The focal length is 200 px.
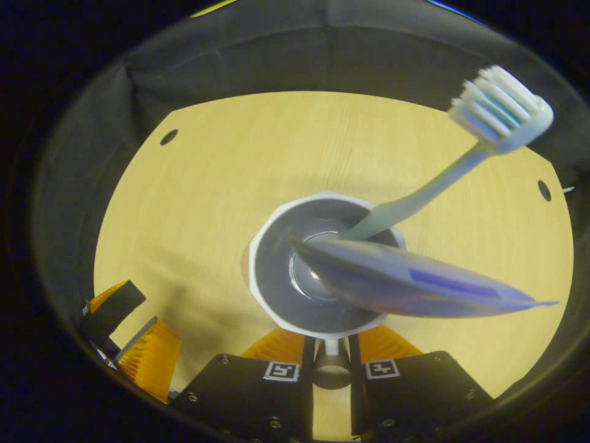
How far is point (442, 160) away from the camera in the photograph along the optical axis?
0.218m

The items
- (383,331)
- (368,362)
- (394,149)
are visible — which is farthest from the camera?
(394,149)

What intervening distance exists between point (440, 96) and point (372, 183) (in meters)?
0.308

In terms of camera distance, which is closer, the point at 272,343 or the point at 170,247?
the point at 272,343

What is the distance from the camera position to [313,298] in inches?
4.88

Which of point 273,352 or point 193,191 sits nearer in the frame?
point 273,352

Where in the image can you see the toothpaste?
(415, 286)

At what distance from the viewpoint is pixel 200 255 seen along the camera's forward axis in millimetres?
235

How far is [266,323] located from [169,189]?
0.907 ft

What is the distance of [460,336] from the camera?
0.429 feet

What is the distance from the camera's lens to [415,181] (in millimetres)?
215

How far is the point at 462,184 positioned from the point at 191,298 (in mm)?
414

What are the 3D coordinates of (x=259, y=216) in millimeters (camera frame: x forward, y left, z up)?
(238, 43, 6)

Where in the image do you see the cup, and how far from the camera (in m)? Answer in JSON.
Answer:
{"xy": [267, 271], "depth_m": 0.105}

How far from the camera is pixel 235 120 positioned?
31.9 centimetres

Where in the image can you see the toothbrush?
(427, 194)

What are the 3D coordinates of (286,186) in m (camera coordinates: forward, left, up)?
(0.246, 0.011, 0.051)

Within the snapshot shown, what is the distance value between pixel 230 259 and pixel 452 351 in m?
0.309

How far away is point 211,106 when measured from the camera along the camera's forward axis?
0.370 metres

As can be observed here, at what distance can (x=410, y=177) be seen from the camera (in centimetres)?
21.9
